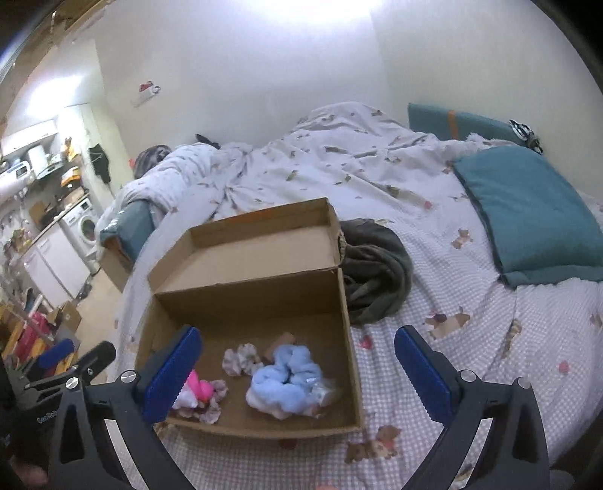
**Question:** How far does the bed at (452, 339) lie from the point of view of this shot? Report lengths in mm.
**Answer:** 263 millimetres.

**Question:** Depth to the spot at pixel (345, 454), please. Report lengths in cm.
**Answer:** 19.5 centimetres.

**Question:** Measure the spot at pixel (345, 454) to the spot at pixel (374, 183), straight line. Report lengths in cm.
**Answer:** 65.9 centimetres.

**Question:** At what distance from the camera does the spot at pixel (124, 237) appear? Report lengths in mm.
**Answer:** 499 millimetres.

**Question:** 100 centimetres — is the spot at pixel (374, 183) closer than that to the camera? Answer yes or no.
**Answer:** Yes.

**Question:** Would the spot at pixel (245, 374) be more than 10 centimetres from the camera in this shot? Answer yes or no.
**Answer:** Yes.

